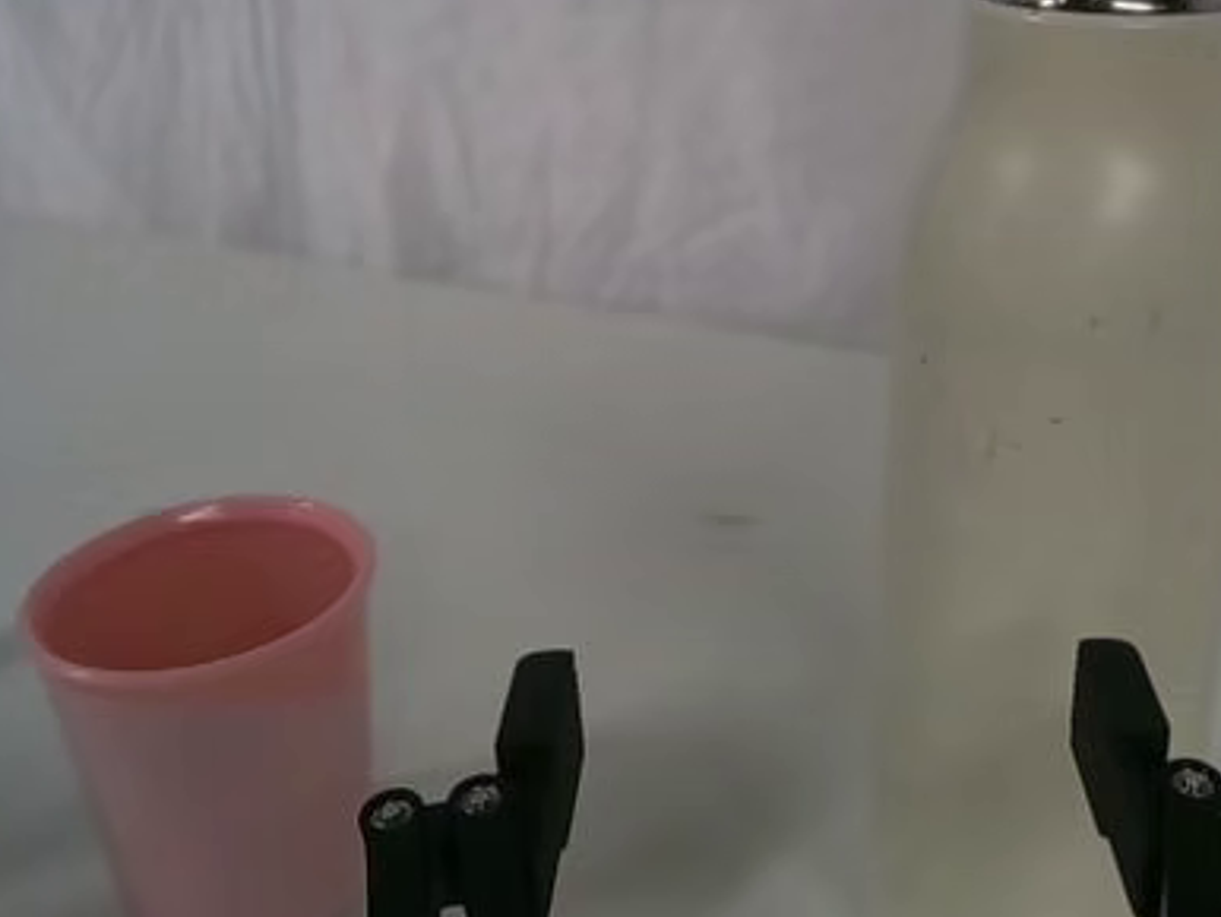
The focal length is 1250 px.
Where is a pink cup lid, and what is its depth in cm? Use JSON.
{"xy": [207, 722], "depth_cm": 23.3}
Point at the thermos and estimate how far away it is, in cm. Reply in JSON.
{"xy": [1086, 422], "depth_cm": 20.7}
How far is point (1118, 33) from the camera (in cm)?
19.6
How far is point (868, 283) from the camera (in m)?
0.64
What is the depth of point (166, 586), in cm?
27.9
